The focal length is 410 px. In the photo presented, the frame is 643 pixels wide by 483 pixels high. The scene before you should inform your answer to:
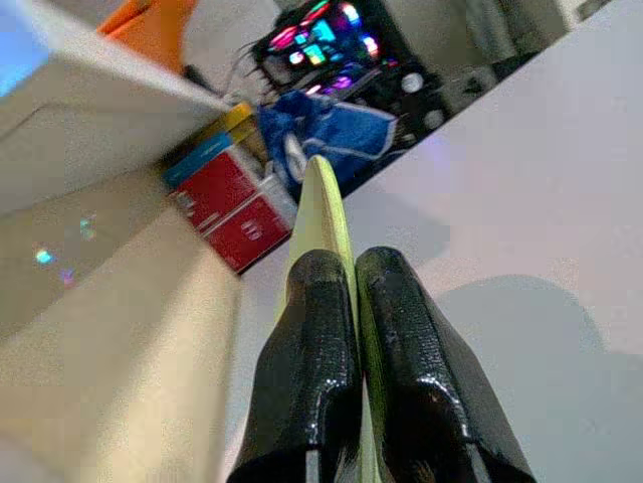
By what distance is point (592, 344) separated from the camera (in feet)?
0.686

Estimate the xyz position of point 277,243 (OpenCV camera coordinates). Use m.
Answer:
(-0.088, 0.007, 0.838)

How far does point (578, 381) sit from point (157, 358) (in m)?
0.394

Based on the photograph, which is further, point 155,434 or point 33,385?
point 155,434

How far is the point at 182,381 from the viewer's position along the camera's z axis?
1.476 feet

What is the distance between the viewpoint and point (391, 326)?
0.223 ft

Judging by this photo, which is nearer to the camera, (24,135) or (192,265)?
(24,135)

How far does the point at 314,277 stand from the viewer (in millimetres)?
80

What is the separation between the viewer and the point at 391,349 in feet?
0.213

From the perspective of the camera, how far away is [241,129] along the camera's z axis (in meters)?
0.929

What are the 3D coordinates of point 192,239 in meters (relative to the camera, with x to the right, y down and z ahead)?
(-0.248, 0.001, 0.786)

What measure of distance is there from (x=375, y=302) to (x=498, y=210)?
1.113ft

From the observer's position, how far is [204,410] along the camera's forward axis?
0.448 m

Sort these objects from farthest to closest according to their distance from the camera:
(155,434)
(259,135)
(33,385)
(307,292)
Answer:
(259,135) > (155,434) > (33,385) > (307,292)

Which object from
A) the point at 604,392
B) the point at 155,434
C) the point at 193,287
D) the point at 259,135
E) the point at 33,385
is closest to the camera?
the point at 604,392

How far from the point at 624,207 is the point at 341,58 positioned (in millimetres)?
1139

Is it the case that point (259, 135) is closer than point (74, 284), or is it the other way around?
point (74, 284)

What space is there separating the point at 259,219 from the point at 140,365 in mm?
454

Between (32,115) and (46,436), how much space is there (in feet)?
0.700

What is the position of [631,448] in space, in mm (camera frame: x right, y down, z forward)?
(126, 84, 164)

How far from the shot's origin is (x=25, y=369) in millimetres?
298

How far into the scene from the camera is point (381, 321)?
0.230ft

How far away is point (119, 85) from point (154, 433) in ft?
0.962
